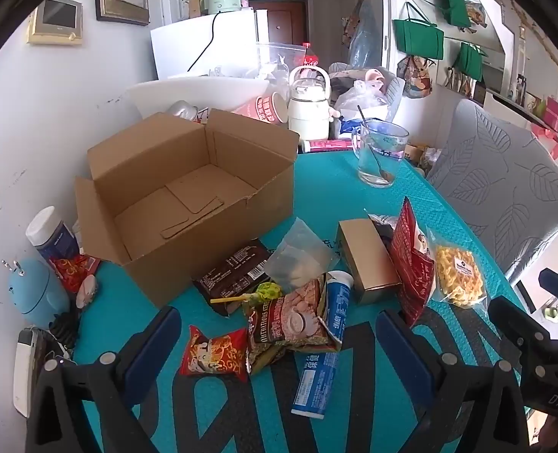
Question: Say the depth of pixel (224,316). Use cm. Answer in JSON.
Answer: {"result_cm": 22.0}

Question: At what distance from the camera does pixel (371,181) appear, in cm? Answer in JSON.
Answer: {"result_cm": 39.9}

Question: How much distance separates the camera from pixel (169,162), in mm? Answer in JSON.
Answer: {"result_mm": 396}

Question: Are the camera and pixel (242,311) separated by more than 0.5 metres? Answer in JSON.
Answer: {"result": false}

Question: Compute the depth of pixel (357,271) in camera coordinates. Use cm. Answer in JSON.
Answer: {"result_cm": 22.9}

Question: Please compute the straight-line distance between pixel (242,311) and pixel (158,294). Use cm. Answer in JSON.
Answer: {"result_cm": 9.7}

